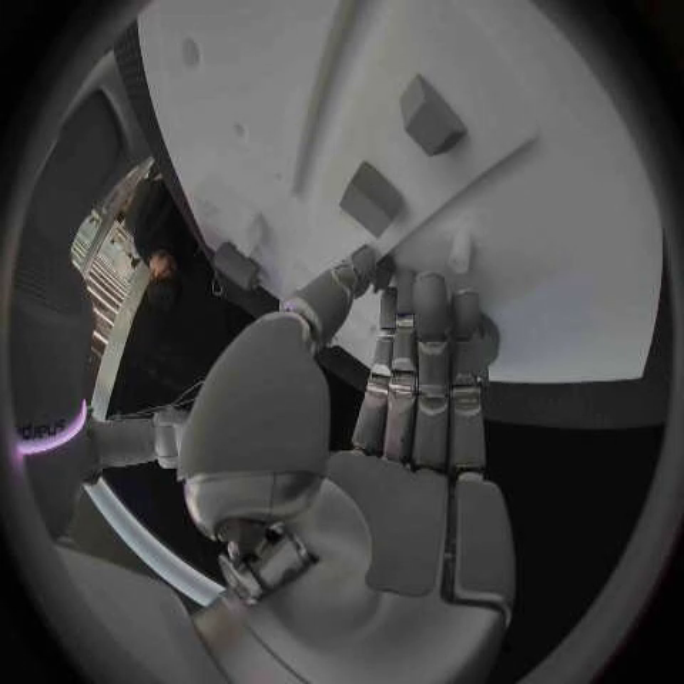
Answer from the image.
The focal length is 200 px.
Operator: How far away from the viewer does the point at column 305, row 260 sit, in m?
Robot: 0.166 metres
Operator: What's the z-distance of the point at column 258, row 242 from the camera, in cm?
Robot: 18.3 centimetres
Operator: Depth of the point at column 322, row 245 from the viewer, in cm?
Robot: 13.7 centimetres
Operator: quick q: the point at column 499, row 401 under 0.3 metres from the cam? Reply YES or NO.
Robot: YES
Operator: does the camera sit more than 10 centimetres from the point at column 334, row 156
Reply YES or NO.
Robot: NO
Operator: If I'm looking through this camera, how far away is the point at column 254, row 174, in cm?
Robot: 10.4 centimetres
